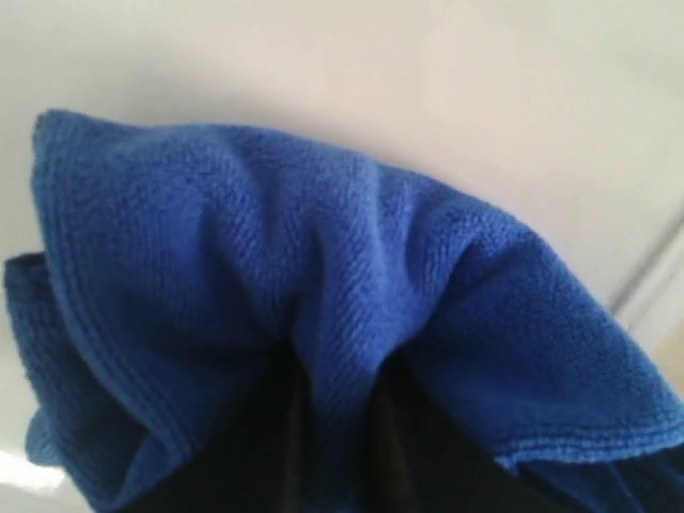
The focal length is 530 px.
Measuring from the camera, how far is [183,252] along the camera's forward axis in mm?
95

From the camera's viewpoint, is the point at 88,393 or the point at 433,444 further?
the point at 88,393

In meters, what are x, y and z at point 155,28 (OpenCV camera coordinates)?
(-0.035, -0.039, 0.100)

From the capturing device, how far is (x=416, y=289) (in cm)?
10.5

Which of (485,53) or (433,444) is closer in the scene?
(433,444)

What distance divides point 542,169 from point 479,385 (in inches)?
1.80

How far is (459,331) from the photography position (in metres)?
0.11

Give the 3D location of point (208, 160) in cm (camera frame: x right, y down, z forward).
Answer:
(-2.4, -1.4, 9.8)

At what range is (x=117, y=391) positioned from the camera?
0.307 ft

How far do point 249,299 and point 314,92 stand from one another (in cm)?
4.2

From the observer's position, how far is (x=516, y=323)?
10.7cm

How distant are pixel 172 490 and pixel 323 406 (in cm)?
3.6

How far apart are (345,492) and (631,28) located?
9.8 centimetres

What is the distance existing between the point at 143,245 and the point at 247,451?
40 mm

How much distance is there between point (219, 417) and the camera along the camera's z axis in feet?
0.31

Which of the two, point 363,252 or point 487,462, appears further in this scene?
point 363,252

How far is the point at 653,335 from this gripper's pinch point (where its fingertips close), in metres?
0.07

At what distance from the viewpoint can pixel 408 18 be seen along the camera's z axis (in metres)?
0.10

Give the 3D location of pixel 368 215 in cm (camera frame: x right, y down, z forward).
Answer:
(0.5, -0.4, 9.9)

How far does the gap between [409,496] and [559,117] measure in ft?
0.25

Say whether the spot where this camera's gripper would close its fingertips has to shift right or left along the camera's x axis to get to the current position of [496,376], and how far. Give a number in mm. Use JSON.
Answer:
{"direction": "right", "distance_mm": 32}

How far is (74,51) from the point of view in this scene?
0.337 ft

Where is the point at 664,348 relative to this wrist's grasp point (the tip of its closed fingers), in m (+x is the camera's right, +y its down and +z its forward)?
(0.077, -0.005, 0.006)

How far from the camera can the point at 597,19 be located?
9.7cm
